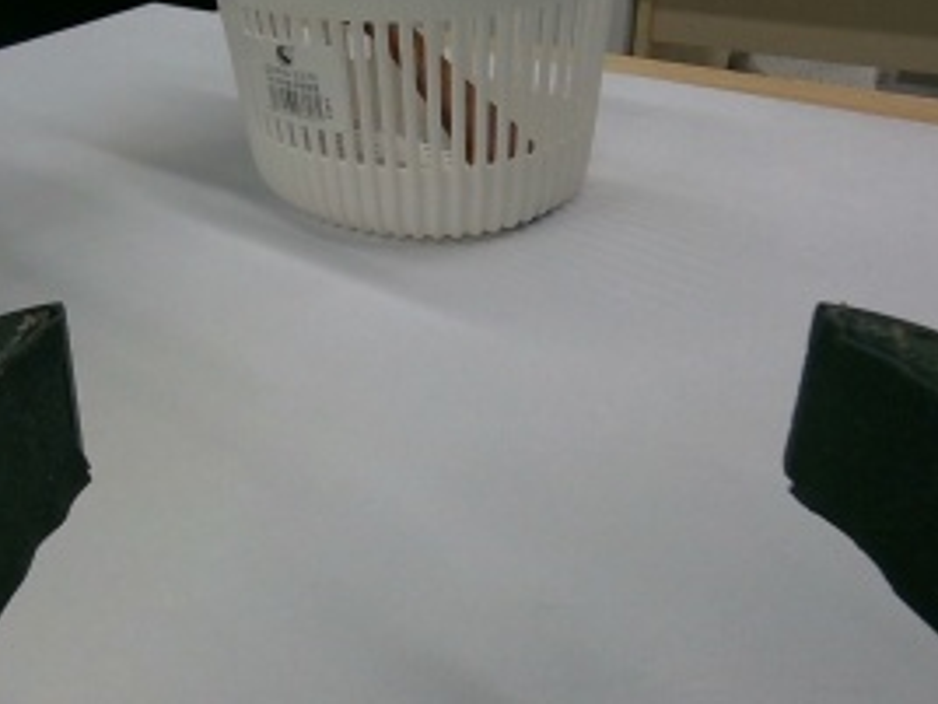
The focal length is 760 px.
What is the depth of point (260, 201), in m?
0.326
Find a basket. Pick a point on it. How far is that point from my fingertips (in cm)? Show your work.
Where the fingertips would meet: at (422, 327), depth ≈ 11.2 cm
Basket: at (418, 61), depth ≈ 24.5 cm
Forward = object depth - fingertip depth = 24.5 - 11.2 = 13.3 cm
Right of the fingertips ≈ 0.9 cm
Down from the fingertips ≈ -7.8 cm
Straight-line distance = √(forward² + right² + down²) = √(13.3² + 0.9² + (-7.8)²) = 15.4 cm
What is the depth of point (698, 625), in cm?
15.1
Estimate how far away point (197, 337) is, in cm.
24.6
